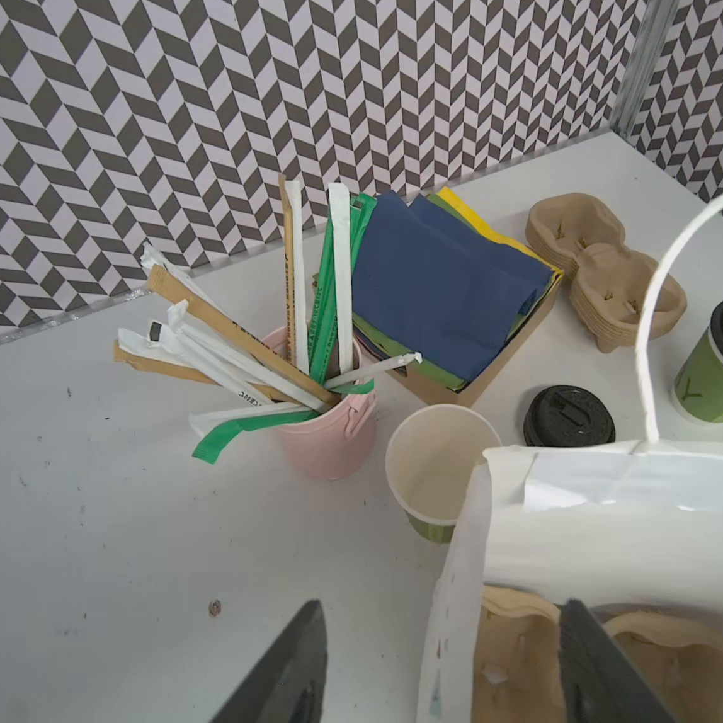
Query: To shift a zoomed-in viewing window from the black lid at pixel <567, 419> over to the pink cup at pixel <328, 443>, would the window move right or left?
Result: left
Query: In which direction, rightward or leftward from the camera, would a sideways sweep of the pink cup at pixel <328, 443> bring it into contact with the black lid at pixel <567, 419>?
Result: rightward
